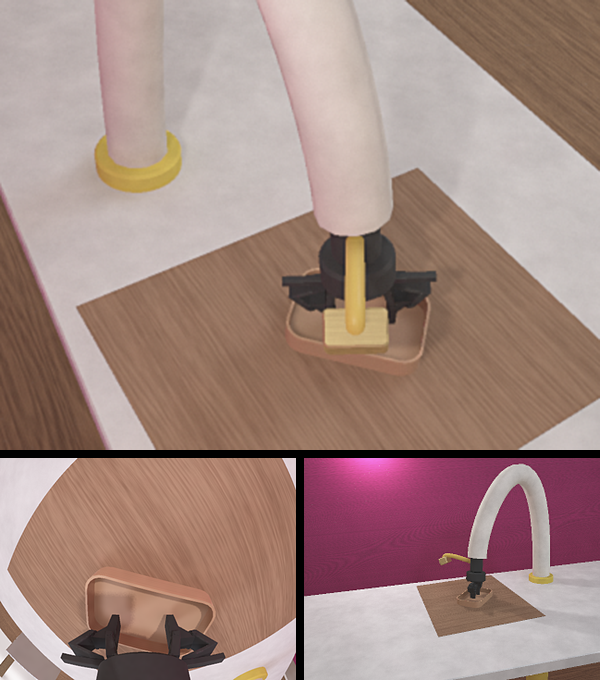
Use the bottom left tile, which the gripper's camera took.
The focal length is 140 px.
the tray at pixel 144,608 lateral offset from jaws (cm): 0.2 to the right
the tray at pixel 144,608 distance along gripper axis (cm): 0.9
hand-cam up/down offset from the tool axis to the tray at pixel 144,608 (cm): 1.0 up
